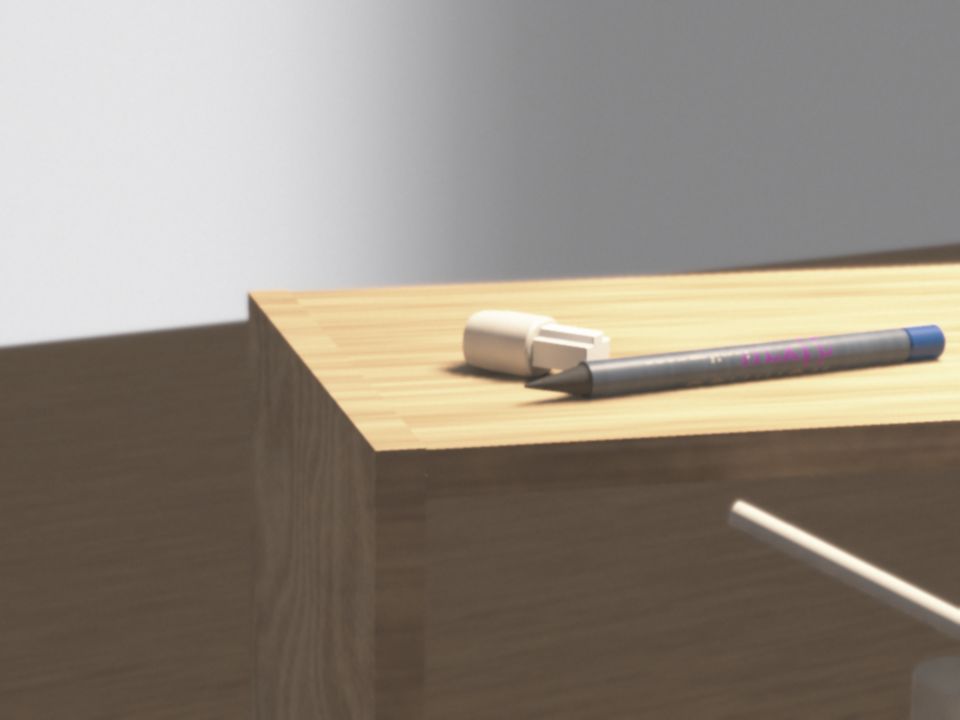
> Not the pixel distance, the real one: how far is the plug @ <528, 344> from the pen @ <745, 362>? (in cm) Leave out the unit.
5.3
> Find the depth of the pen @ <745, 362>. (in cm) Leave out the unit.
60.2
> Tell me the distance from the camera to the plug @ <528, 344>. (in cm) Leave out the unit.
60.1
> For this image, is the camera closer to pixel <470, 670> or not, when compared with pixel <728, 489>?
yes
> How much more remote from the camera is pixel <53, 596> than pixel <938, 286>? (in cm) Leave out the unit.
302.0
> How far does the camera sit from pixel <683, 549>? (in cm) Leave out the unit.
400.6
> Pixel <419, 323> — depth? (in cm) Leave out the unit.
66.3
